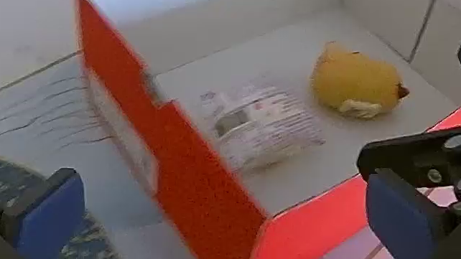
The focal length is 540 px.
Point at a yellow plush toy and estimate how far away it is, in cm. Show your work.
Position in the image: (357, 80)
Endpoints: (346, 118), (369, 56)
Span in the image = sqrt((369 - 346)^2 + (118 - 56)^2) = 66 px
Actual span: about 5.0 cm
Distance from the camera = focal length * actual span / span in the image = 540 * 5.0 / 66 = 40.9 cm
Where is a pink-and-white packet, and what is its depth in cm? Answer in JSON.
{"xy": [261, 120], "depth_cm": 35.5}
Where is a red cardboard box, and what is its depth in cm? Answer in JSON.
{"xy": [189, 166], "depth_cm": 27.5}
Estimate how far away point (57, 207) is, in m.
0.12
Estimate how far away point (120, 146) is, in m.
0.36
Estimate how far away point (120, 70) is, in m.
0.32
